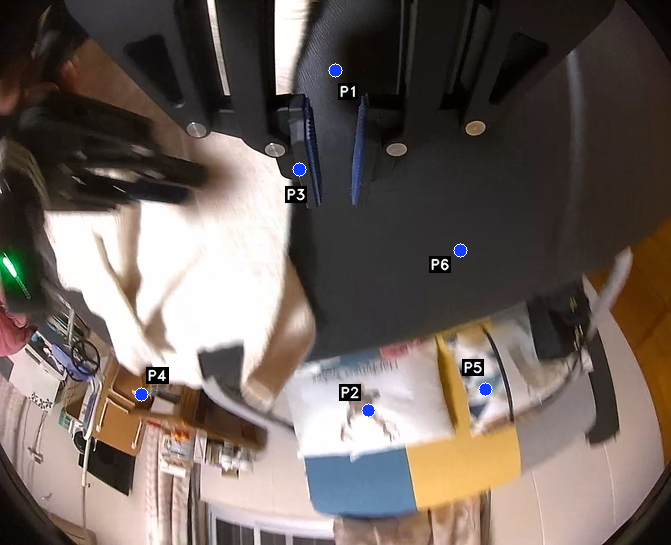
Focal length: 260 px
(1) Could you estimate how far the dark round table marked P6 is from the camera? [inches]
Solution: 10.5
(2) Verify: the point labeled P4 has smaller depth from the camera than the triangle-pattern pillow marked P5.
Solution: Nope
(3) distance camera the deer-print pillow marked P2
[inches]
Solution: 27.0
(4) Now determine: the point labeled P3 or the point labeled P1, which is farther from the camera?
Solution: point labeled P1
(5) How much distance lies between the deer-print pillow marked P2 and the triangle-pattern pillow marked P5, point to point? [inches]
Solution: 14.2
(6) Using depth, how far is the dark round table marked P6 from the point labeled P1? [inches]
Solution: 8.6
